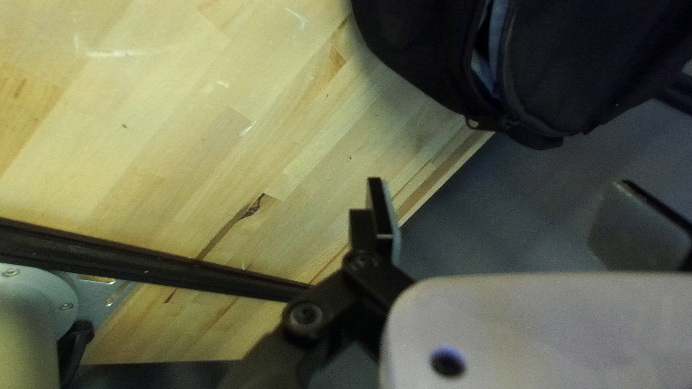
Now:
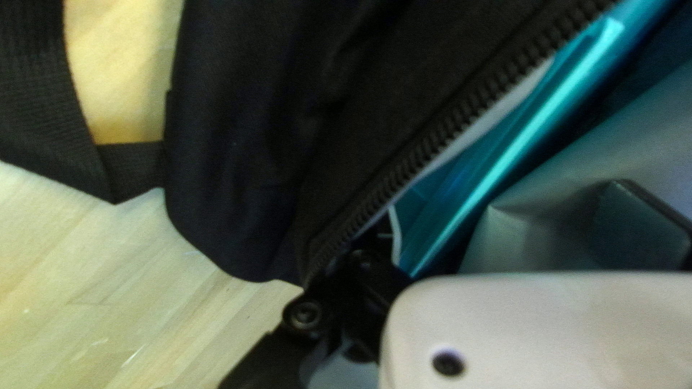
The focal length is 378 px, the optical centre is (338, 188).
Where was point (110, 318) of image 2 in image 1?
[230, 57]
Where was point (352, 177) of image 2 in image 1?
moved
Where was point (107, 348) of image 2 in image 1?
[229, 98]
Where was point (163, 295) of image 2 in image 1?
[270, 57]
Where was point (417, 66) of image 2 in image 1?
moved
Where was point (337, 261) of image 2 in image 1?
moved
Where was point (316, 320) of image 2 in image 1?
on the gripper
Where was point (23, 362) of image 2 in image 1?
[171, 64]
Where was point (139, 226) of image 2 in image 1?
out of view
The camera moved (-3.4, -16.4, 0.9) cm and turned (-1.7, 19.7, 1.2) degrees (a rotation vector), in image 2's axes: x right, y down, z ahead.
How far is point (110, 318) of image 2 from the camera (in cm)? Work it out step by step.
Same point in image 1: (230, 57)
Lens distortion: small
Corrected for the turn = (230, 57) rotated by (1.7, -19.7, -1.2) degrees = (61, 23)
Shift in y = 23 - 318 = -295 px
Pixels from centre = 23 - 188 = -165 px
Depth = (focal length · move down - pixels from centre · move ahead) / shift = (378 · (-16.4) - (-165) · 0.9) / (-295) = (-6199.2 - (-148.5)) / (-295) = -6050.7 / (-295) = 20.5 cm
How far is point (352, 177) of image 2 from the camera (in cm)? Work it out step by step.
Same point in image 1: it moved, so can't triangulate
Estimated depth ≈ 10.9 cm
